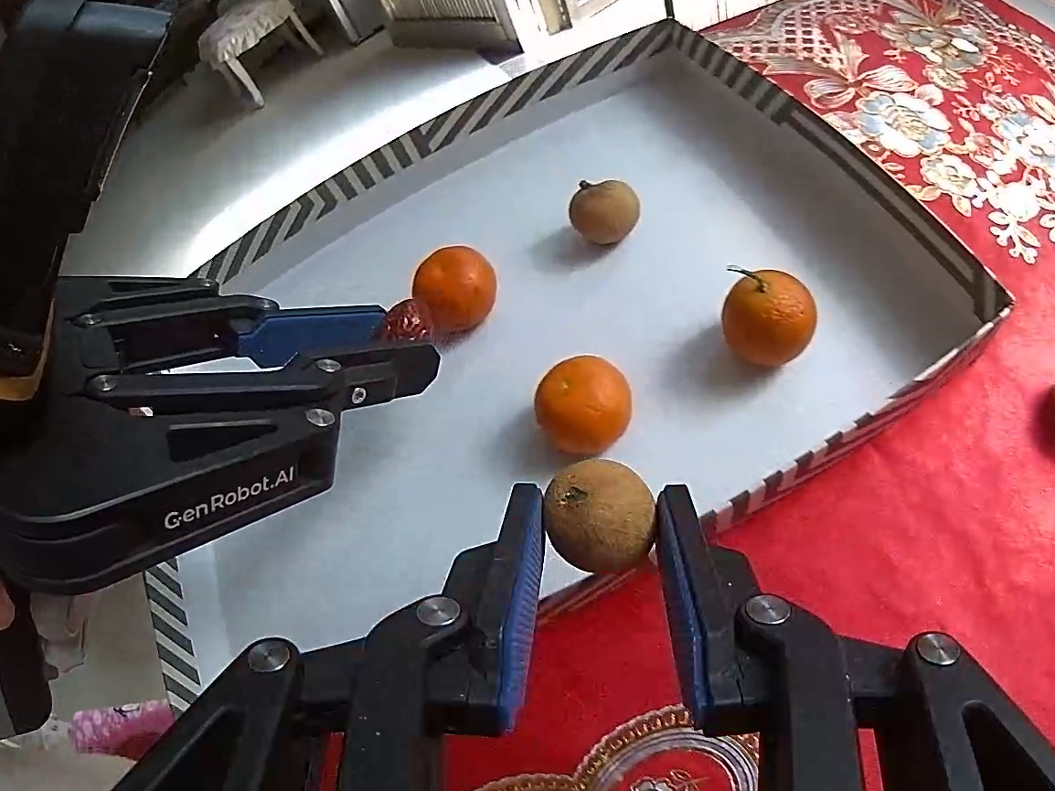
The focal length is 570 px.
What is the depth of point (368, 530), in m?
0.195
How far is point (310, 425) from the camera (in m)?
0.114
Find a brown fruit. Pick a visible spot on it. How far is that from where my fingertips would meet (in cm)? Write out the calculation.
Where the fingertips would meet: pixel (593, 516), depth ≈ 12.9 cm
Brown fruit: pixel (596, 505), depth ≈ 11.1 cm
Forward = object depth - fingertip depth = 11.1 - 12.9 = -1.8 cm
Right of the fingertips ≈ 0.1 cm
Down from the fingertips ≈ -0.7 cm
Total distance = √(forward² + right² + down²) = √((-1.8)² + 0.1² + (-0.7)²) = 1.9 cm
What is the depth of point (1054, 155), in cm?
20.7
